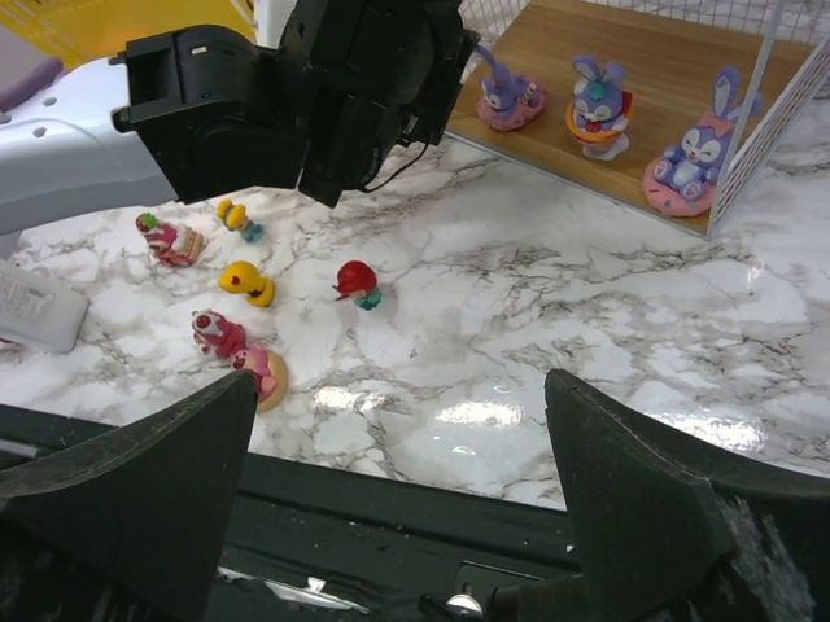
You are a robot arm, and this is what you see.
side-to-side offset of the yellow duck from fingertips
Roughly is fine.
Answer: 161 mm left
Work out how far the gripper fingertips are from the pink bear. Roughly is fine.
Answer: Roughly 389 mm
Along the gripper's pointing direction, how far is the fingertip plane from the yellow duck? Roughly is fine.
Answer: Roughly 267 mm
